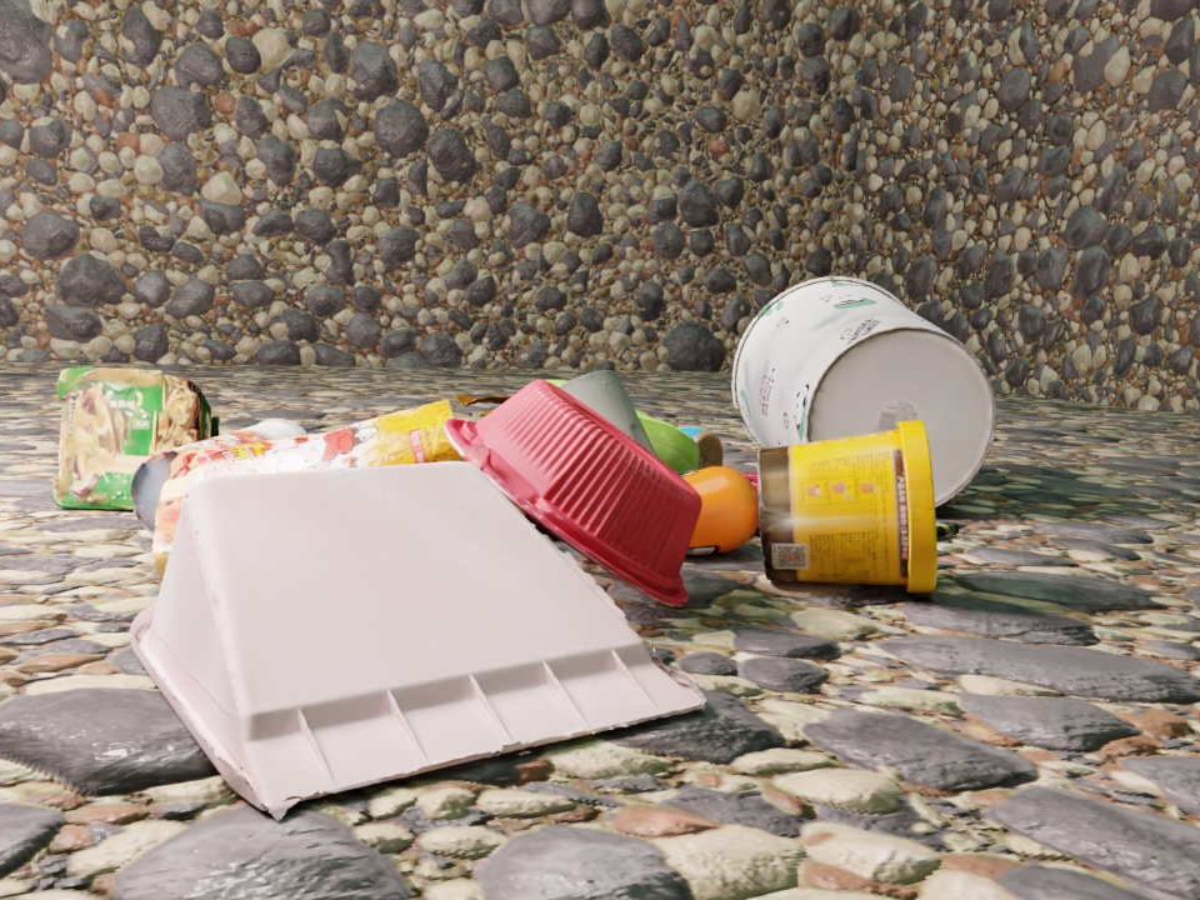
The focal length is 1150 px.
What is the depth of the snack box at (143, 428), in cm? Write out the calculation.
Opposite edges: (60, 433), (218, 433)
Real size ~ 13.8 cm
Apparent size = 218 - 60 = 158 px
Depth = focal length * real size / apparent size = 1150 * 13.8 / 158 = 100.4 cm
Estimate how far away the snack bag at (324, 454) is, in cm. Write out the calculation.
Opposite edges: (152, 527), (452, 408)
Real size ~ 22.1 cm
Apparent size = sqrt((452 - 152)**2 + (527 - 408)**2) = 323 px
Depth = focal length * real size / apparent size = 1150 * 22.1 / 323 = 78.7 cm
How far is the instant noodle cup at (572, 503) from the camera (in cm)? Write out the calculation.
Opposite edges: (446, 422), (687, 596)
Real size ~ 19.1 cm
Apparent size = sqrt((687 - 446)**2 + (596 - 422)**2) = 297 px
Depth = focal length * real size / apparent size = 1150 * 19.1 / 297 = 74.0 cm
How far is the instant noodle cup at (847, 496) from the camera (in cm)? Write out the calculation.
Opposite edges: (759, 506), (936, 508)
Real size ~ 12.3 cm
Apparent size = sqrt((936 - 759)**2 + (508 - 506)**2) = 177 px
Depth = focal length * real size / apparent size = 1150 * 12.3 / 177 = 79.9 cm
